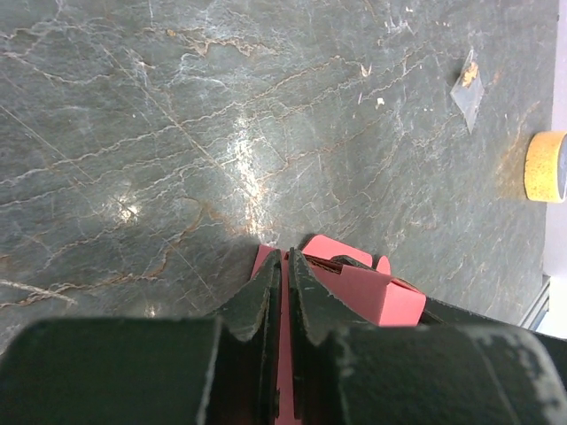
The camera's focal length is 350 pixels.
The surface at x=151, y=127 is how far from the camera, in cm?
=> Roughly 13.7 cm.
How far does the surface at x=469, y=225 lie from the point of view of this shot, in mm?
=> It's about 369 mm away.
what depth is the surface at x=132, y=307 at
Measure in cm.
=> About 13.8 cm from the camera.
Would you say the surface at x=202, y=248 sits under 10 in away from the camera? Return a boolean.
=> True
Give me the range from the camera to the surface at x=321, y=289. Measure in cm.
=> About 10.1 cm from the camera.
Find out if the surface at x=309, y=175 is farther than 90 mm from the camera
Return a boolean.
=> True
